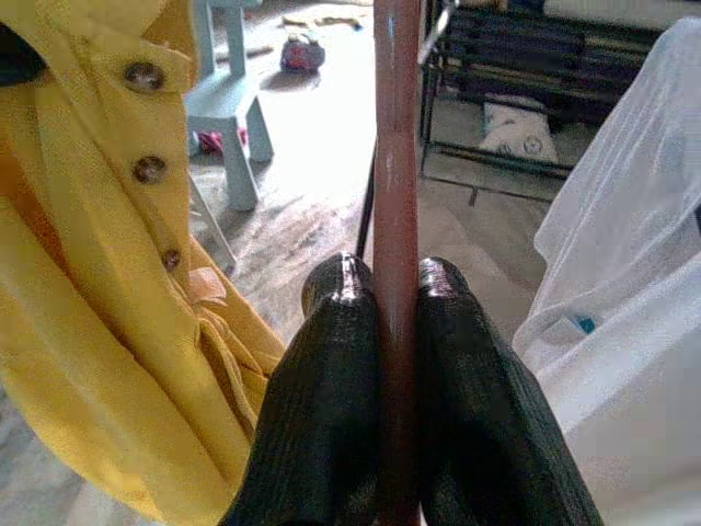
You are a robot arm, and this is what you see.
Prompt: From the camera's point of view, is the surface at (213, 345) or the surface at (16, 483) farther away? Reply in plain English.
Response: For the surface at (16, 483) versus the surface at (213, 345), the deeper object is the surface at (16, 483).

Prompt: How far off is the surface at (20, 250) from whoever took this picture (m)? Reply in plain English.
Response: Along the camera's viewing axis, the surface at (20, 250) is 0.150 m out.

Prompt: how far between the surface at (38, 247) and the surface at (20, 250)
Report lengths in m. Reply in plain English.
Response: The straight-line distance between the surface at (38, 247) and the surface at (20, 250) is 0.006 m.

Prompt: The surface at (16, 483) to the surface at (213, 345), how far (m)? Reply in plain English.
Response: Between the surface at (16, 483) and the surface at (213, 345), the distance is 0.784 m.

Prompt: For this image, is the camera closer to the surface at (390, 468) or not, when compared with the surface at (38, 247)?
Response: Yes.

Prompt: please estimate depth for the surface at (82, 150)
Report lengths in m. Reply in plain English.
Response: The depth of the surface at (82, 150) is 0.144 m.

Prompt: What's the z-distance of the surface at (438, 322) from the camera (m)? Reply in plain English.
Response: Seen from the camera, the surface at (438, 322) lies at a depth of 0.069 m.

